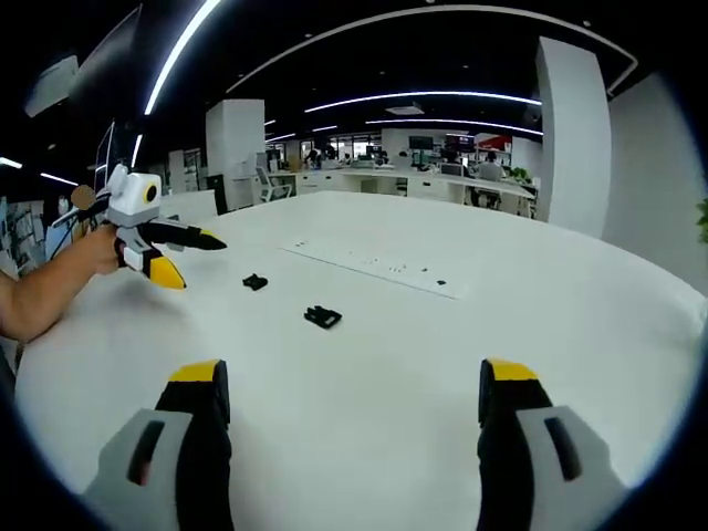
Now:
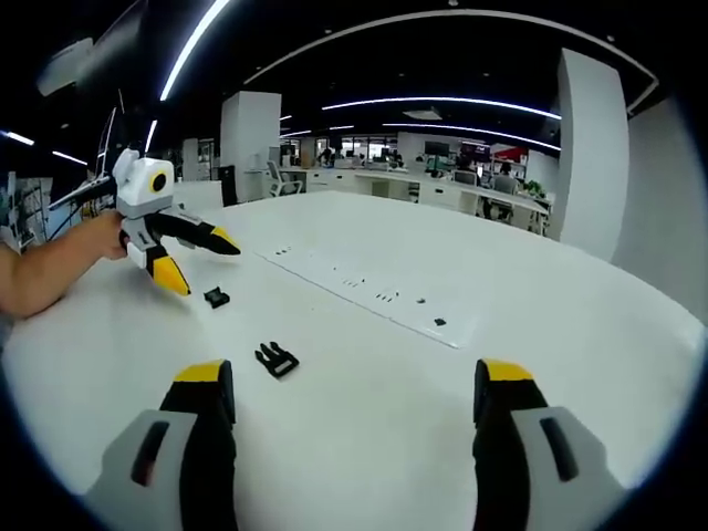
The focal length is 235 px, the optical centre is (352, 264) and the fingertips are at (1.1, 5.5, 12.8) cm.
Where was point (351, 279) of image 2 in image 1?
[365, 259]
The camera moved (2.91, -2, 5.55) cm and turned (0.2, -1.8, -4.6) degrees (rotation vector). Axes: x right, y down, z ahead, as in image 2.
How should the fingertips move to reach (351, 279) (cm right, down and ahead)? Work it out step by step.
Match in image 1: (365, 259)
Lens distortion: small
Corrected for the turn = (365, 259) rotated by (-0.2, 1.8, 4.6) degrees = (373, 261)
Parallax in x = 373 − 351 = 22 px
Pixels from centre = 373 − 352 = 21 px
Depth = (focal length × move right − pixels from centre × move ahead) / parallax = (235 × 2.91 − 21 × 5.55) / 22 = (683.85 − 116.55) / 22 = 567.3 / 22 = 25.8 cm
Right of the camera = (x − centre x) × depth / focal length = (351 − 352) × 25.8 / 235 = -0.1 cm
Down from the camera = (y − centre y) × depth / focal length = (279 − 264) × 25.8 / 235 = 1.6 cm
From the fingertips = (right, down, depth) − fingertips = (-0.1, 1.6, 25.8) − (1.1, 5.5, 12.8) = (-1.2, -3.9, 13.0) cm
Is that point where the fingertips would close? no
